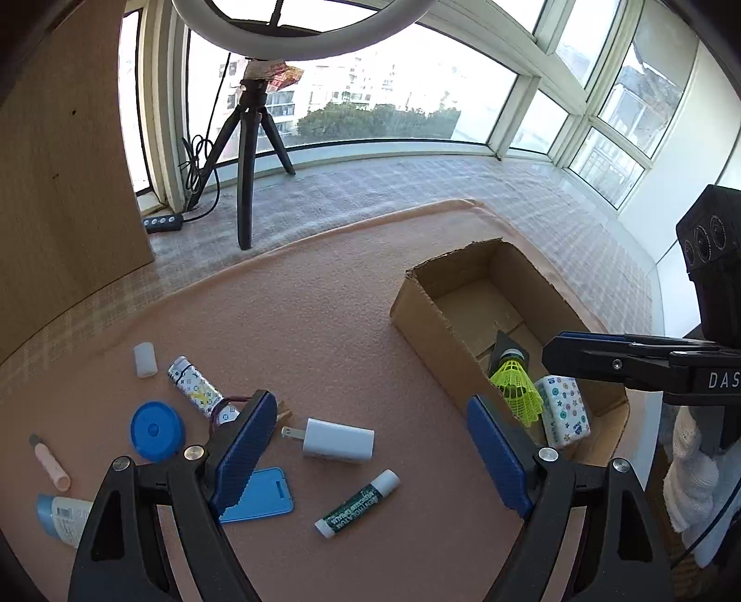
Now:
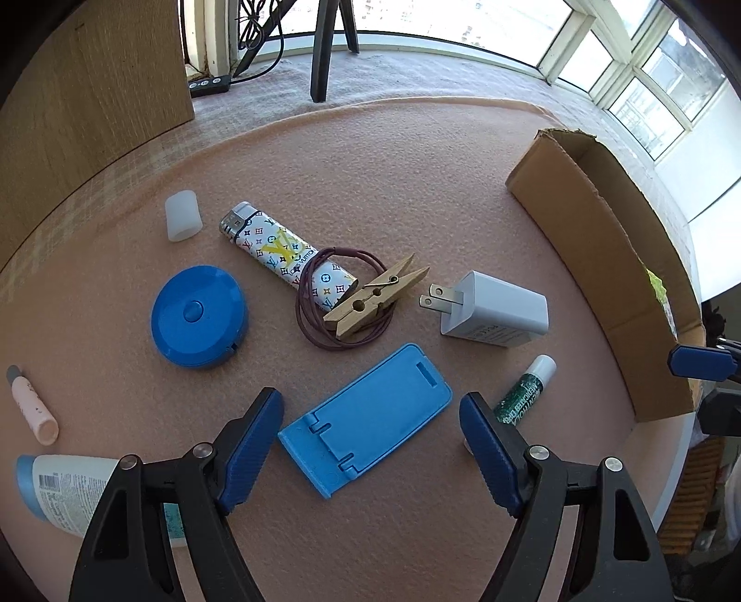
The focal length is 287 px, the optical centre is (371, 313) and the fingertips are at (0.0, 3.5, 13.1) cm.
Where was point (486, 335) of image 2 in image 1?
[330, 458]
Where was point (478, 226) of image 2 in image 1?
[350, 365]
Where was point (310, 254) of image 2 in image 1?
[217, 400]
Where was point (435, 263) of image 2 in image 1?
[305, 403]
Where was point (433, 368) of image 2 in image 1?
[285, 486]
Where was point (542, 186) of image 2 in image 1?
[412, 320]
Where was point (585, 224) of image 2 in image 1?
[444, 356]
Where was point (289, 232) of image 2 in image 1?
[207, 383]
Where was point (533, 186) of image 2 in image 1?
[407, 320]
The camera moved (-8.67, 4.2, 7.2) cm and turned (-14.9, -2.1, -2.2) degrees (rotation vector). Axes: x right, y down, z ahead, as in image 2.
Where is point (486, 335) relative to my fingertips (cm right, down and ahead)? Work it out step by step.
In image 1: (330, 458)
Lens distortion: too large to triangulate
Depth ≈ 14.1 cm
Right of the camera ≈ 6.0 cm
Down from the camera ≈ 1.2 cm
Offset = (right, down, depth) − fingertips = (6.0, 1.2, 14.1) − (0.0, 3.5, 13.1) = (6.0, -2.3, 1.0) cm
Between the fingers? no
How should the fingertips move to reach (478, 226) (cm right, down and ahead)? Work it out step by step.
In image 1: (350, 365)
Lens distortion: too large to triangulate
Depth ≈ 18.9 cm
Right of the camera ≈ 7.6 cm
Down from the camera ≈ -6.2 cm
Offset = (right, down, depth) − fingertips = (7.6, -6.2, 18.9) − (0.0, 3.5, 13.1) = (7.6, -9.7, 5.8) cm
Between the fingers? no
